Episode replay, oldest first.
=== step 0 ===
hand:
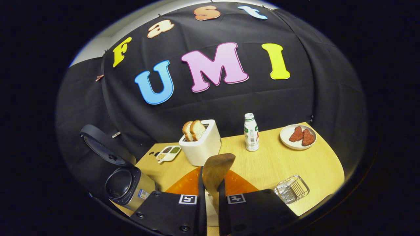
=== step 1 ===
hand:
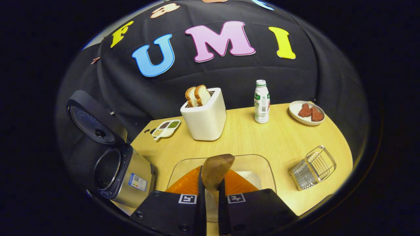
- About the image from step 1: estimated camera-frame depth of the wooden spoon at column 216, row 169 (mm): 89
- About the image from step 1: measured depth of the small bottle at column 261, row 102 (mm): 362
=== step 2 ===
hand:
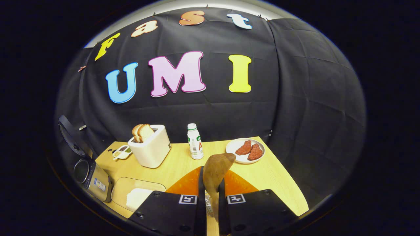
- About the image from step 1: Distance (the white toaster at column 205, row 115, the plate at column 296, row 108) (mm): 477
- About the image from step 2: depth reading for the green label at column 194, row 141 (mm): 443
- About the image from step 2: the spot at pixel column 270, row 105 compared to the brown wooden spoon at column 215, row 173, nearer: brown wooden spoon at column 215, row 173
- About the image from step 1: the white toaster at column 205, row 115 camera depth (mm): 340
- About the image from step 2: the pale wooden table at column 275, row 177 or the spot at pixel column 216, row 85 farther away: spot at pixel column 216, row 85
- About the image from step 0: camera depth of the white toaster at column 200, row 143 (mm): 389
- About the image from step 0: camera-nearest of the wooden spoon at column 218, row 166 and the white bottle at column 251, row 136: wooden spoon
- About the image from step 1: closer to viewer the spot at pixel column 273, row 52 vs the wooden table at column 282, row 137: wooden table at column 282, row 137
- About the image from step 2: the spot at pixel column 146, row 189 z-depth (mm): 267
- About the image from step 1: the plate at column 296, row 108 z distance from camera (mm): 417
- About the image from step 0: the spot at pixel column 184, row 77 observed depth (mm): 594
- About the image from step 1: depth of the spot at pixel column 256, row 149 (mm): 320
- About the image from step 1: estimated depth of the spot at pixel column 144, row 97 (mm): 626
